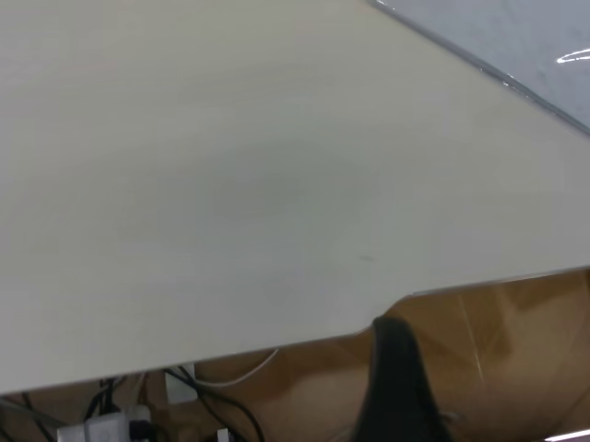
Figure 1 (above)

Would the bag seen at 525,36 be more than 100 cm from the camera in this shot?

no

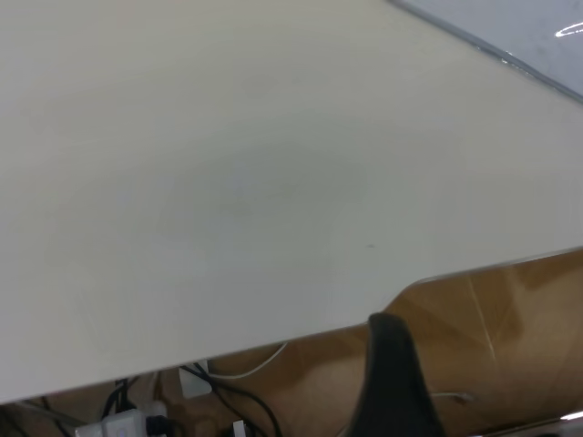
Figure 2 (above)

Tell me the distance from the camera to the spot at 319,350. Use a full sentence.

From the lens, the spot at 319,350 is about 125.7 cm away.

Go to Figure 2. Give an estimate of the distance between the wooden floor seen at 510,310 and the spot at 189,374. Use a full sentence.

The vector from the wooden floor seen at 510,310 to the spot at 189,374 has a length of 70.9 cm.

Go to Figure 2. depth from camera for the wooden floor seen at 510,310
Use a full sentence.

From where the picture was taken, the wooden floor seen at 510,310 is about 118.8 cm away.

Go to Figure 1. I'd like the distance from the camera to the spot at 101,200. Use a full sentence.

The spot at 101,200 appears at a camera distance of 45.6 cm.

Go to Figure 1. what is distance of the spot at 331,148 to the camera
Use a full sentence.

The spot at 331,148 appears at a camera distance of 47.9 cm.

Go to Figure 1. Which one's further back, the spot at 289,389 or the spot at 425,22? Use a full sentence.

For the spot at 289,389 versus the spot at 425,22, the deeper object is the spot at 289,389.

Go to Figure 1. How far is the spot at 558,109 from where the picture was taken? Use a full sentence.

Judging by eye, the spot at 558,109 is 49.9 cm from the camera.

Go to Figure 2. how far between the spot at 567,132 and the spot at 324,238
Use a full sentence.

The spot at 324,238 lies at a distance from the spot at 567,132 of about 22.3 cm.

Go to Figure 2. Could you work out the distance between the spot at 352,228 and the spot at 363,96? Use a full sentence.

As the crow flies, the spot at 352,228 to the spot at 363,96 is 11.7 cm.

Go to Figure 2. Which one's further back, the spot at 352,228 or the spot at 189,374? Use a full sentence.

In terms of distance to the camera, between the spot at 352,228 and the spot at 189,374 the larger belongs to the spot at 189,374.

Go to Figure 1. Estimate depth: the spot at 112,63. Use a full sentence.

Looking through the camera, the spot at 112,63 is about 49.1 cm away.

